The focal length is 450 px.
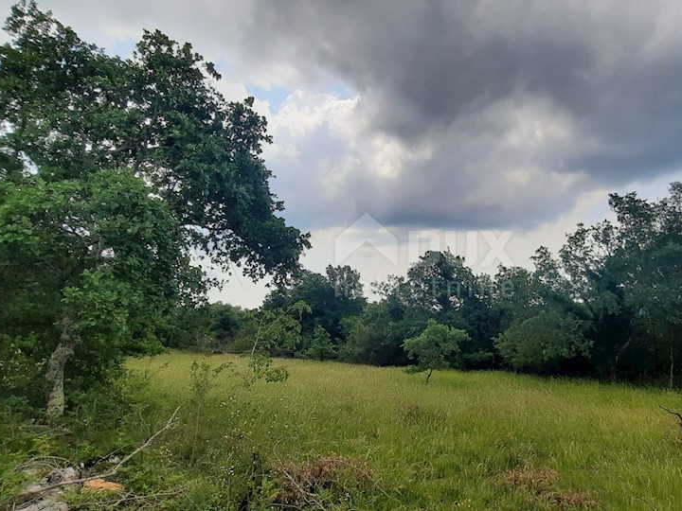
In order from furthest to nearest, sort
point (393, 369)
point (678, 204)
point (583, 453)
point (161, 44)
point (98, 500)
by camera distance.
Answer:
point (393, 369), point (678, 204), point (161, 44), point (583, 453), point (98, 500)

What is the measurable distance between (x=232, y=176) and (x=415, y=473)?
6053 millimetres

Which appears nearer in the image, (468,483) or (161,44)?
(468,483)

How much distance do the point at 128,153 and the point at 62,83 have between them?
1580 millimetres

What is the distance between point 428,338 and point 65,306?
13.8 metres

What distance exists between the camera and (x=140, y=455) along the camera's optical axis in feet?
19.1

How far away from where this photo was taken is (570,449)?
237 inches

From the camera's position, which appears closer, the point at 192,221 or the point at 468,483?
the point at 468,483

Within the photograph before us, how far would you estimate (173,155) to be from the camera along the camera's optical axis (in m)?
8.68

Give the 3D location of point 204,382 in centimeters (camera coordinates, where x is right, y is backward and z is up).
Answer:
(-187, -691, -184)

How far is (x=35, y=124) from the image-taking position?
26.4ft

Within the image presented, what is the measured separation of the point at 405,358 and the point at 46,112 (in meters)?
27.0

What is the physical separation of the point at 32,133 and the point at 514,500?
8.54 metres

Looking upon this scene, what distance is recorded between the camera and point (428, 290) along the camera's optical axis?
32.7 m

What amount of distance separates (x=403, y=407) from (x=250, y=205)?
17.5 feet

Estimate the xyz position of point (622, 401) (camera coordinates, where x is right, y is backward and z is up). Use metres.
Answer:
(7.91, -11.25, -4.13)

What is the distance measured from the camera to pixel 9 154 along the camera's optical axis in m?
8.44

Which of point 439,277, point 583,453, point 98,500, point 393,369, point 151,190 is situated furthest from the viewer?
point 439,277

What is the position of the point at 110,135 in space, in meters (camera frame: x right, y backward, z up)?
(-3.75, -8.44, 2.02)

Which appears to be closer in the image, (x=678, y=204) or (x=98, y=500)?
(x=98, y=500)

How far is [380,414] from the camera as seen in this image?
8664mm

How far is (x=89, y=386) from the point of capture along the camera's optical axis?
28.4 ft

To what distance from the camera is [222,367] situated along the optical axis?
23.7ft
